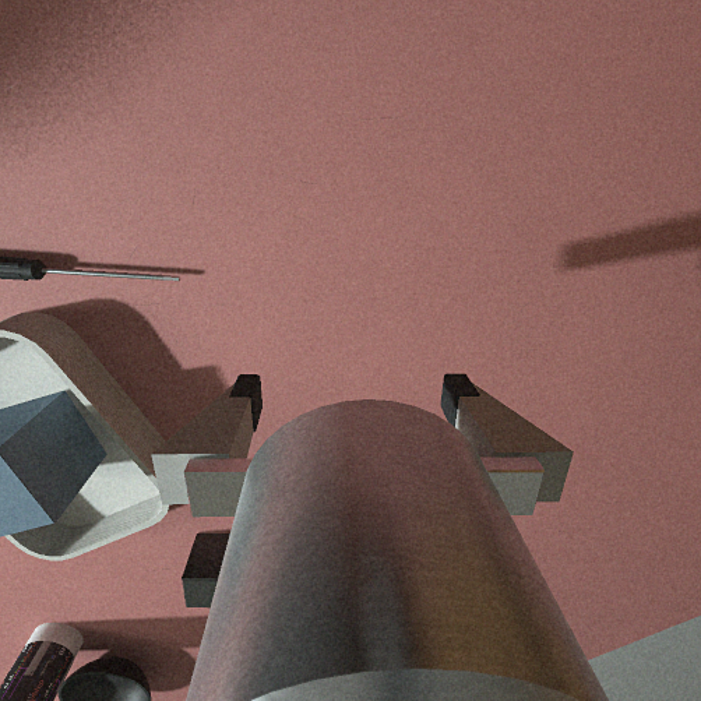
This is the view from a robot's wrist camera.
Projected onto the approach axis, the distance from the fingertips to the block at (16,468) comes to 3.6 cm.
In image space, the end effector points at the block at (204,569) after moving down.
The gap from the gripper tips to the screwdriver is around 21.6 cm.
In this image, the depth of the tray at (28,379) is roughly 26.1 cm.
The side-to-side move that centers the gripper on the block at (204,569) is 10.7 cm to the left.
